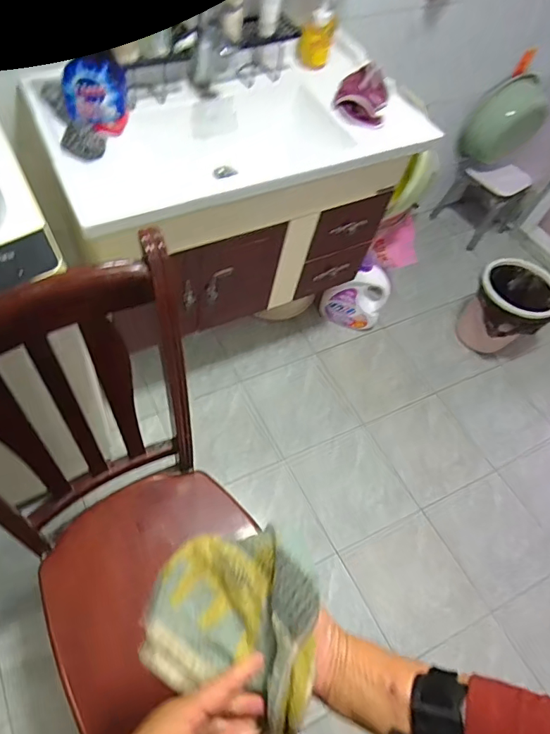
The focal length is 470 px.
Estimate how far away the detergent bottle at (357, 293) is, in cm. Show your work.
Endpoints: (327, 320), (384, 269)
True size ≈ 25.8 cm
Size in the image = sqrt((384 - 327)^2 + (320 - 269)^2) = 76 px
Depth = focal length * true size / size in the image = 470 * 25.8 / 76 = 159.6 cm
